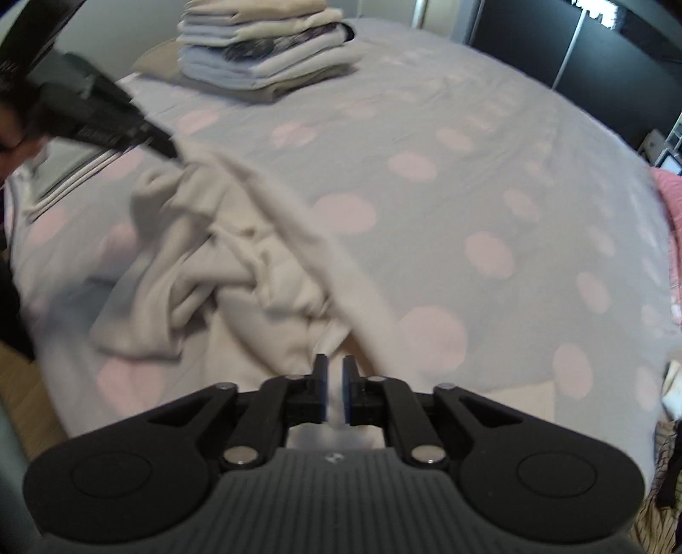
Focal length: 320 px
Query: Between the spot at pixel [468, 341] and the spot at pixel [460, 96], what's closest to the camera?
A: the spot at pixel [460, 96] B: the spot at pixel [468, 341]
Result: B: the spot at pixel [468, 341]
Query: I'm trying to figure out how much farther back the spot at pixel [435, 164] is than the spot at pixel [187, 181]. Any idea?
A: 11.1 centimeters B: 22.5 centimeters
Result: B: 22.5 centimeters
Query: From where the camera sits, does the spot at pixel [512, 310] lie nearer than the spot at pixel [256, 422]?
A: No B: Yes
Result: A: No
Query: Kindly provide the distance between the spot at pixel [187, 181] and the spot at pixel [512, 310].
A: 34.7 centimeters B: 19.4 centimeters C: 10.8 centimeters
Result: A: 34.7 centimeters
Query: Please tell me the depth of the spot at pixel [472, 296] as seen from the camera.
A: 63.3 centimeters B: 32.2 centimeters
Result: B: 32.2 centimeters
